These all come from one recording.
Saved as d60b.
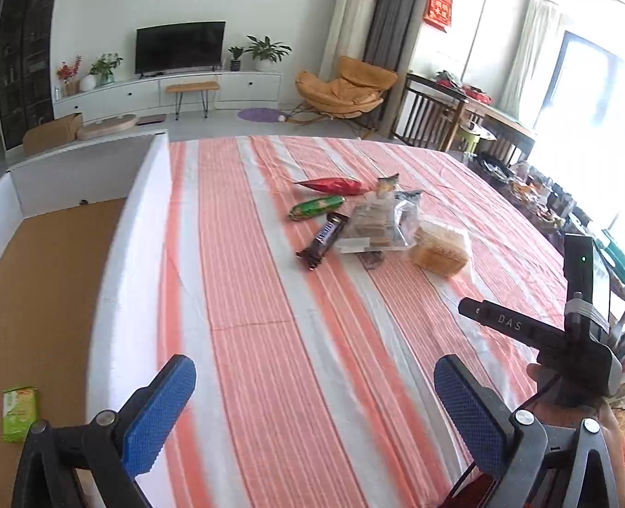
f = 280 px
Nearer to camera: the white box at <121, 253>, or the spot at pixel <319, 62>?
The white box at <121, 253> is closer to the camera.
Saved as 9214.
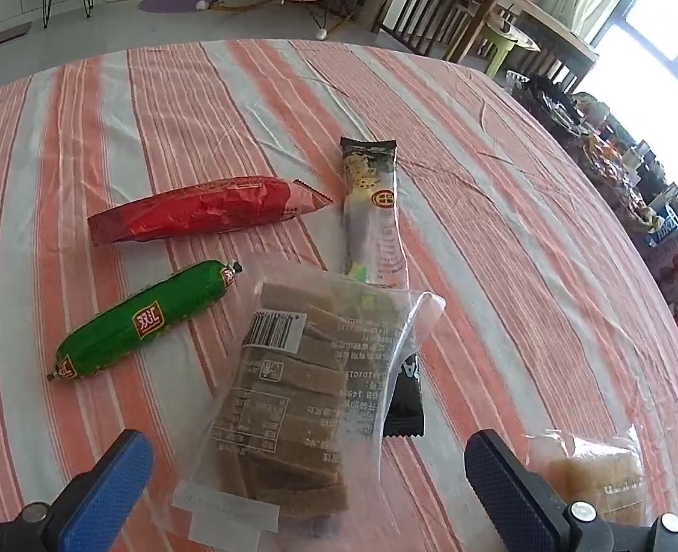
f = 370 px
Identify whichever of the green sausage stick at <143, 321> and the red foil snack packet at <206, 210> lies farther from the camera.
My answer is the red foil snack packet.
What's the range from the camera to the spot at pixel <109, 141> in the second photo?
22.1 cm.
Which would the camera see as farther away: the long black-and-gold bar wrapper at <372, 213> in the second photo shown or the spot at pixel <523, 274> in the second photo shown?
The spot at pixel <523, 274> in the second photo shown sits farther back.
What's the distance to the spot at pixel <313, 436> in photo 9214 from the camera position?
12.3 cm or so.
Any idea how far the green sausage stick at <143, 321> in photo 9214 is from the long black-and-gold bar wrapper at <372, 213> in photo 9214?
Roughly 14.9 cm in a straight line.
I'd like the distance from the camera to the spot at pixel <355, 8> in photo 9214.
195.6 cm from the camera.
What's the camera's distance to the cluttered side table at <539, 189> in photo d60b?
Close to 87.7 cm.
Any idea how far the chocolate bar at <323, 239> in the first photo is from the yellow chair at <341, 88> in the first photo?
Roughly 229.5 cm in a straight line.
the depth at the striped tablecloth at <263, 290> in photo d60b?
Close to 28.6 cm.
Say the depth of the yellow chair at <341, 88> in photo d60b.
213.0 cm or so.
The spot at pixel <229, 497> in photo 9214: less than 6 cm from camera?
no
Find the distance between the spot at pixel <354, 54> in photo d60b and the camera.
Maybe 229.3 cm.
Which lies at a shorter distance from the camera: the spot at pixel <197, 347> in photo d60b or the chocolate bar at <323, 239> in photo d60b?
The closer one is the spot at pixel <197, 347> in photo d60b.
